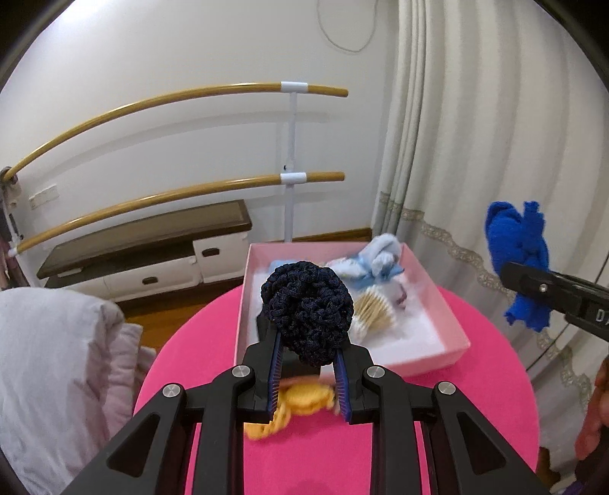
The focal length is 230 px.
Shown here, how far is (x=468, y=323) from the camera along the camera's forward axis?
332 mm

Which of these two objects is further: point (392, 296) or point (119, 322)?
point (119, 322)

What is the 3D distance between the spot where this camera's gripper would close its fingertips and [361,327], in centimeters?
18.8

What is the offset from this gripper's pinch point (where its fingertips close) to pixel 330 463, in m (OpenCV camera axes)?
(0.024, 0.170, 0.047)

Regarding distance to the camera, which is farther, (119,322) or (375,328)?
(119,322)

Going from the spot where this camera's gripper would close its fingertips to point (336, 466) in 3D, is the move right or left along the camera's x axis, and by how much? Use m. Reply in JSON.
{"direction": "right", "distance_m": 0.031}

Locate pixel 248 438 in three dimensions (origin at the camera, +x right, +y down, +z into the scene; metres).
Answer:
(-0.062, 0.185, 0.196)

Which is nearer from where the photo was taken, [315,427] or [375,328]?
[315,427]

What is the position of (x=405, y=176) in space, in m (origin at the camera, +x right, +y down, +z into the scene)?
(0.582, -0.517, 1.249)

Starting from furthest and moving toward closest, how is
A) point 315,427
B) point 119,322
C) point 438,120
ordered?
point 438,120 → point 119,322 → point 315,427

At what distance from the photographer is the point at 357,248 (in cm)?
41.8

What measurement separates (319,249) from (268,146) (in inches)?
42.39

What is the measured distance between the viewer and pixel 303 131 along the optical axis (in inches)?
49.29

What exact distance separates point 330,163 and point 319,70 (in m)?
0.624

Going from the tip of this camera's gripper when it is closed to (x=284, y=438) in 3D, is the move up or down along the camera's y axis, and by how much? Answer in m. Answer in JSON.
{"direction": "down", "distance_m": 0.150}

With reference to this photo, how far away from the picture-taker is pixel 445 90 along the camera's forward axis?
832 mm

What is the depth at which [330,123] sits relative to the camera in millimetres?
1268

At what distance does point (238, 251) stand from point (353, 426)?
42.88 inches

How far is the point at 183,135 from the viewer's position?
1.011 metres

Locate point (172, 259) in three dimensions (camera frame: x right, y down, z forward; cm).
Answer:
(-67.8, -2.3, 106.2)

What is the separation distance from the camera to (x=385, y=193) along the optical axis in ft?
4.972

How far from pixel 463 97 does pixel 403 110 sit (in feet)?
1.446

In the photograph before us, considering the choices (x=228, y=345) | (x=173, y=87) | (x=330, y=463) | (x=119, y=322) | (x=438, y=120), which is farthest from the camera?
(x=438, y=120)

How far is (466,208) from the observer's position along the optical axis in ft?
3.117

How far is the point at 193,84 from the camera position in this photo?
2.786 ft

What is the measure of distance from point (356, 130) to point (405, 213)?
0.627 m

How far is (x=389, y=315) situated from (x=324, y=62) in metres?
1.412
